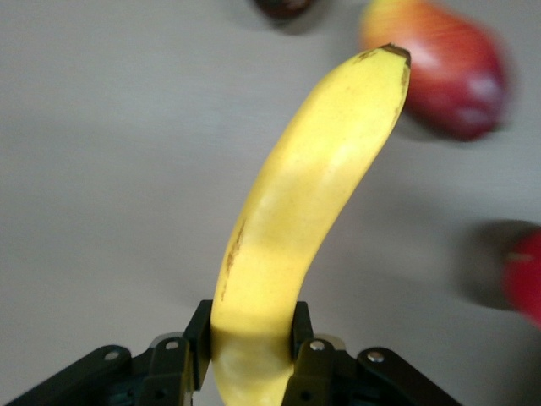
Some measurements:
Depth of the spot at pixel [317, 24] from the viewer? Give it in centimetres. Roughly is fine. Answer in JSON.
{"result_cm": 26}

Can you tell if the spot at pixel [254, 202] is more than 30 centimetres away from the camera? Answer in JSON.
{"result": false}

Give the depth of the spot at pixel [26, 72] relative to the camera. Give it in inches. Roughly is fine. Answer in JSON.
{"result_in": 12}

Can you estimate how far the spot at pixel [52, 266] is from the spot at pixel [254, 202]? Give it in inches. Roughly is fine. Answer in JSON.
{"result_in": 12}

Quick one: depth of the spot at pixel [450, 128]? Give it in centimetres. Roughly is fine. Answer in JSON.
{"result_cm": 22}

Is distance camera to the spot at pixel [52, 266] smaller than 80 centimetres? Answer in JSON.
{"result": true}

